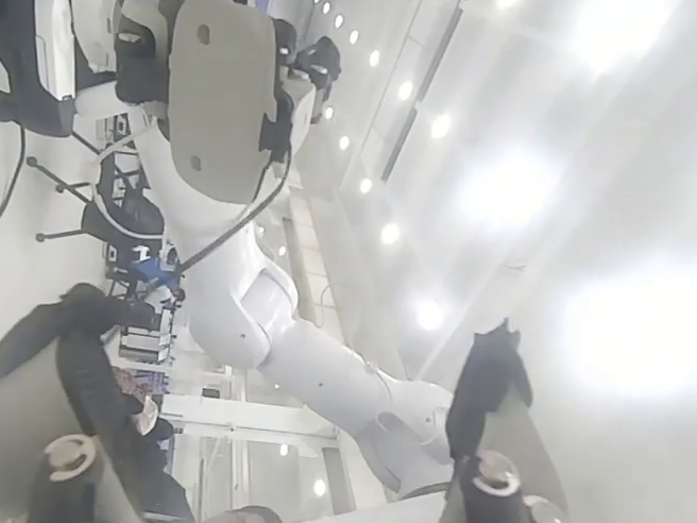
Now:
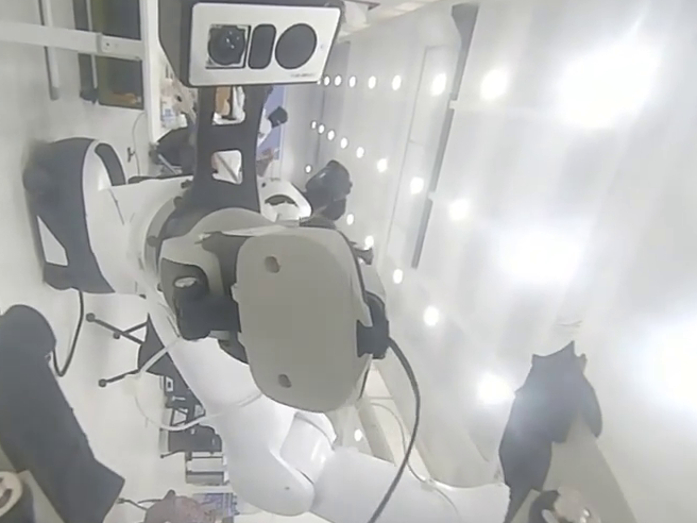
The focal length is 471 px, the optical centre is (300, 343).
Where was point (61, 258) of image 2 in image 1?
[2, 83]
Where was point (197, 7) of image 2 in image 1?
out of view
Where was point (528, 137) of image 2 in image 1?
[528, 62]
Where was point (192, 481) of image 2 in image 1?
[126, 355]
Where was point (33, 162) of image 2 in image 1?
out of view
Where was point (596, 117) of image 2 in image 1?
[599, 55]
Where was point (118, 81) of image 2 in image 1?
out of view
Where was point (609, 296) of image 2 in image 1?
[557, 244]
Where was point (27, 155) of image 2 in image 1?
out of view
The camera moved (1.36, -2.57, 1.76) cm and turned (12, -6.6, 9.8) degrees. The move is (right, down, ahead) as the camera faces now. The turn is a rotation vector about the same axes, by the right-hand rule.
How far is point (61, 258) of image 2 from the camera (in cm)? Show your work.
In image 1: (2, 83)
Lens distortion: small
Without the rotation = (2, 83) rotated by (-12, 6.6, -9.8) degrees = (65, 253)
Parallax in y = 253 − 258 = -5 px, too small to triangulate
Estimated depth ≈ 225.5 cm
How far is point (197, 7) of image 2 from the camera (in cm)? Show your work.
In image 1: out of view, so can't triangulate
Estimated depth ≈ 15.9 cm
